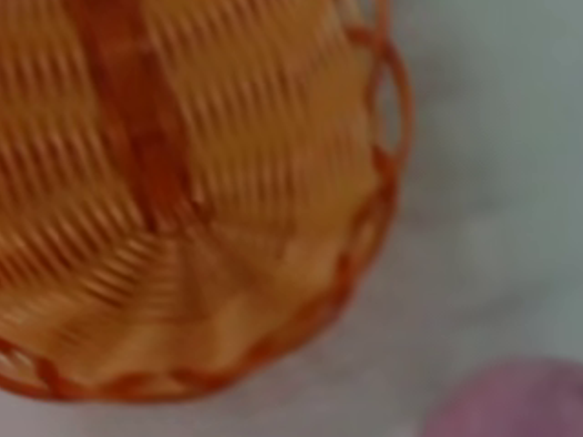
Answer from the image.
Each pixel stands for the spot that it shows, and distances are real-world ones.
Measure the straight-line distance from the point at column 378, row 328 to the point at column 31, row 153. Answer: Approx. 3.6 inches
Measure the straight-line distance from the point at column 68, row 350 to the point at column 246, row 261. Answer: Approx. 1.8 inches
Measure the straight-line distance from the point at column 0, row 164 to the point at column 184, row 184. Answer: Approx. 1.6 inches
what depth is the point at column 378, row 328 at Answer: Approx. 10.2 inches
What's the depth to the point at column 106, row 406? Answer: Approx. 10.2 inches
Is the point at column 0, row 164 out past 6 inches from the camera? Answer: Yes
What's the depth of the point at column 184, row 184 in this frame? Answer: Approx. 10.5 inches
